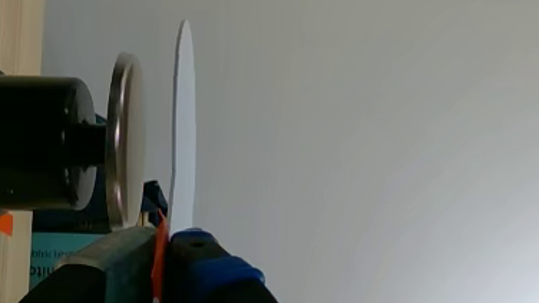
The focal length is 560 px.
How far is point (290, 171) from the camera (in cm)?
109.7
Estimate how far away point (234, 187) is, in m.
1.11
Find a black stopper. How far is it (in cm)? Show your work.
Position in the image: (33, 134)
Edge pixels: (35, 76), (35, 208)
Apparent size = 208 - 76 = 132 px
Actual size ≈ 3.5 cm
Distance from the camera = focal length · actual size / apparent size = 560 · 3.5 / 132 = 14.8 cm
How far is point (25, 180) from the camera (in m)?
0.14
